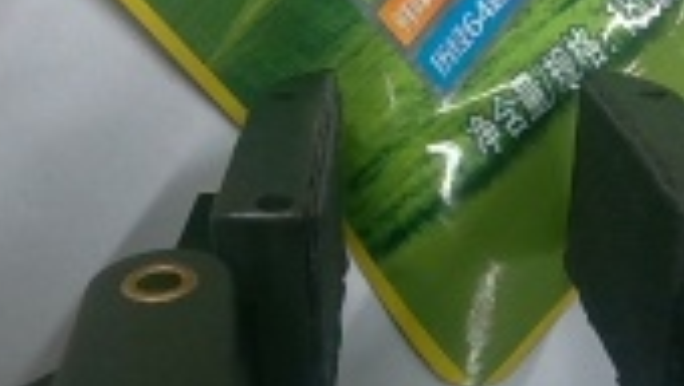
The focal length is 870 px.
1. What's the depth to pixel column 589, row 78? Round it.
10 cm
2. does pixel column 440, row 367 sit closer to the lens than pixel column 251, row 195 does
no
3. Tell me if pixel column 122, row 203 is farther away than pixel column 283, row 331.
yes
